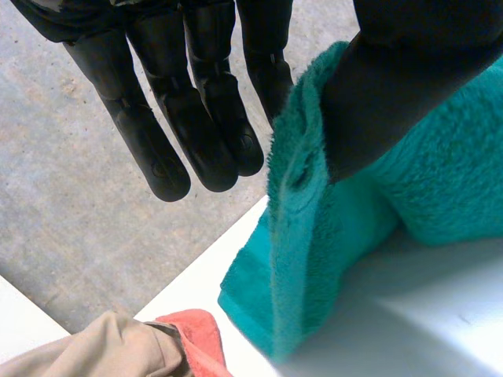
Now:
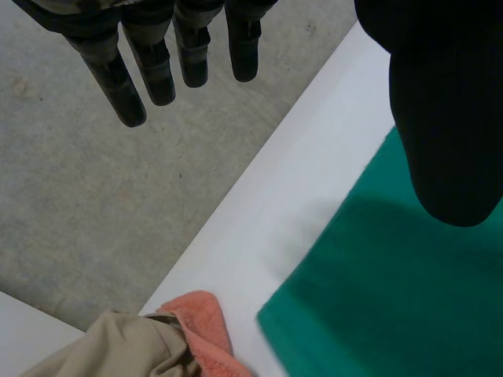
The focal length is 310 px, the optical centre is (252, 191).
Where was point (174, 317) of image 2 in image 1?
[173, 329]
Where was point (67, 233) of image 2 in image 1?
[77, 230]
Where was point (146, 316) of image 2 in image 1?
[146, 323]
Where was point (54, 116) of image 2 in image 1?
[92, 119]
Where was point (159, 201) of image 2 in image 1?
[171, 216]
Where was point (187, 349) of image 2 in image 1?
[183, 361]
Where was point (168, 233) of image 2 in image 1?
[173, 249]
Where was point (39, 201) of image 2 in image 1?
[59, 194]
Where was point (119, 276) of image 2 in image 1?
[116, 283]
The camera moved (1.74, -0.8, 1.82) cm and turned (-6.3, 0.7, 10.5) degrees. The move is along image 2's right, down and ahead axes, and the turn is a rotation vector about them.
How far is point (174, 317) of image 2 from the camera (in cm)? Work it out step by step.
Same point in image 1: (173, 329)
Lens distortion: small
With the camera's turn undone = (173, 329) rotated by (6.3, -0.7, -10.5) degrees = (195, 302)
Parallax in x = 195 - 174 = 21 px
Pixels from centre = 195 - 252 = -57 px
Depth = (focal length * move right - pixels from centre * move ahead) / parallax = (310 * 1.74 - (-57) * 1.82) / 21 = (539.4 - (-103.74)) / 21 = 643.14 / 21 = 30.6 cm
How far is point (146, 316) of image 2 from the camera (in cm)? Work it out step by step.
Same point in image 1: (146, 323)
Lens distortion: small
With the camera's turn undone = (146, 323) rotated by (6.3, -0.7, -10.5) degrees = (168, 301)
Parallax in x = 168 - 146 = 22 px
Pixels from centre = 168 - 252 = -84 px
Depth = (focal length * move right - pixels from centre * move ahead) / parallax = (310 * 1.74 - (-84) * 1.82) / 22 = (539.4 - (-152.88)) / 22 = 692.28 / 22 = 31.5 cm
